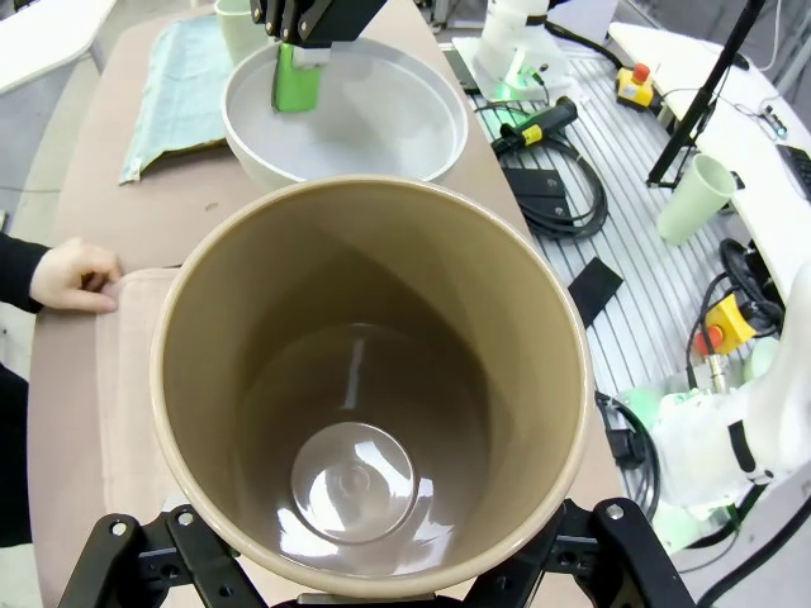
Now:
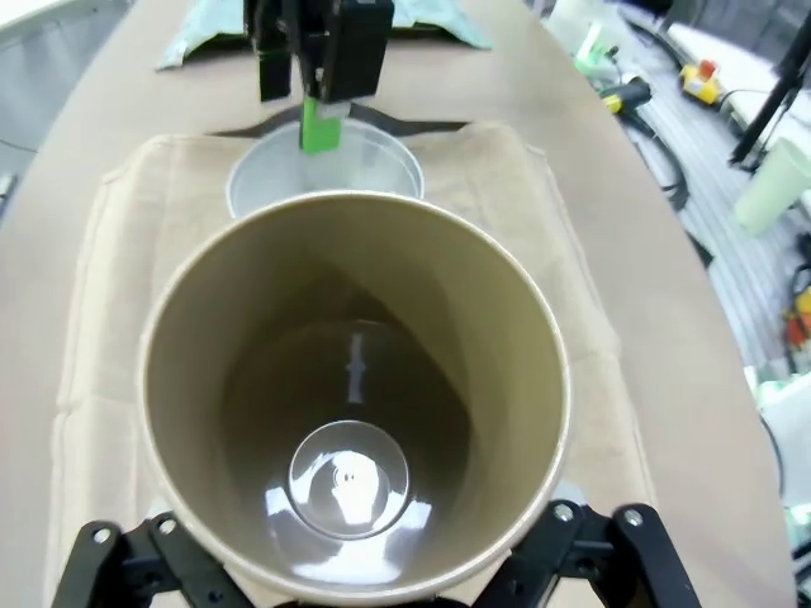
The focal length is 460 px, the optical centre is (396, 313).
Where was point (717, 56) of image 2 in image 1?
[658, 54]
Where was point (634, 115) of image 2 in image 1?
[559, 137]
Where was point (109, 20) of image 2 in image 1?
hidden
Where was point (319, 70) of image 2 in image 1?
moved
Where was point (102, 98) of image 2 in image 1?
[81, 217]
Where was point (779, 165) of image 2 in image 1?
[693, 185]
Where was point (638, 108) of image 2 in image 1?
[564, 128]
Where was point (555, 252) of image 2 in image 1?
hidden
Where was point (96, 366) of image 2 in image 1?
[125, 455]
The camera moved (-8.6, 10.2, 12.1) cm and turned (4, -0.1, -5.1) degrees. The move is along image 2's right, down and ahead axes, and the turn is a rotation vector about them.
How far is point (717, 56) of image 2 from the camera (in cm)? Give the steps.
Match in image 1: (658, 54)
Lens distortion: too large to triangulate
Estimated depth ≈ 80.7 cm
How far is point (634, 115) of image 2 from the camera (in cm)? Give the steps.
Match in image 1: (559, 137)
Lens distortion: too large to triangulate
Estimated depth ≈ 67.9 cm
